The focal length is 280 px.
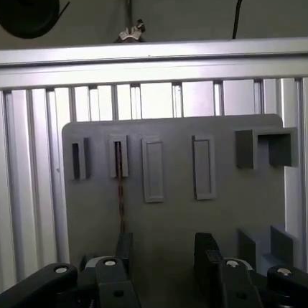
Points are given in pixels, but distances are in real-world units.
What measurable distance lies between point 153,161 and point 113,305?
0.180 metres

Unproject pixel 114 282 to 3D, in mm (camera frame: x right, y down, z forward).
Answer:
(-13, 44, 95)

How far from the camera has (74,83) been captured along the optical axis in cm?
26.1

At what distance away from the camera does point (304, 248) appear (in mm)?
286

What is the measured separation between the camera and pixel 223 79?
0.898ft

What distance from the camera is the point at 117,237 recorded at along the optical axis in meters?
0.263

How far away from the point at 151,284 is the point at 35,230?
0.121m

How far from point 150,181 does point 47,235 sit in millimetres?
113

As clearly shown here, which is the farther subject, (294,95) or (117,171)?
(294,95)

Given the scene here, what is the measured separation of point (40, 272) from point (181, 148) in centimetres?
18.2

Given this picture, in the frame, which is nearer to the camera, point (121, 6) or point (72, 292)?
point (72, 292)

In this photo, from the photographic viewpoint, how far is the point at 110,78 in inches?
10.40

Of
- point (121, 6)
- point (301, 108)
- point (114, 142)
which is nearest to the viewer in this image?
point (114, 142)

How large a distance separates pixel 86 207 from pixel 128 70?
0.134 metres

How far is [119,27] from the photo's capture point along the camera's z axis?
1056 millimetres

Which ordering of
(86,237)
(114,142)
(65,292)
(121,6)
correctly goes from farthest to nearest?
(121,6) > (86,237) > (114,142) > (65,292)

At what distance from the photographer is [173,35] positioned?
3.532 feet

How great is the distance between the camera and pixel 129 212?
263 mm

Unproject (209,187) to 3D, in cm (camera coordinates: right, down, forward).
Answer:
(5.0, 3.1, 26.2)

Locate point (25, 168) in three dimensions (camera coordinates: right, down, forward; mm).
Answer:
(-121, 14, 261)

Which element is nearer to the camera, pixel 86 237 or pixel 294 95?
pixel 86 237

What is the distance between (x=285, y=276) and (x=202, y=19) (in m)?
1.132

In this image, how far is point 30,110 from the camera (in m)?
0.260
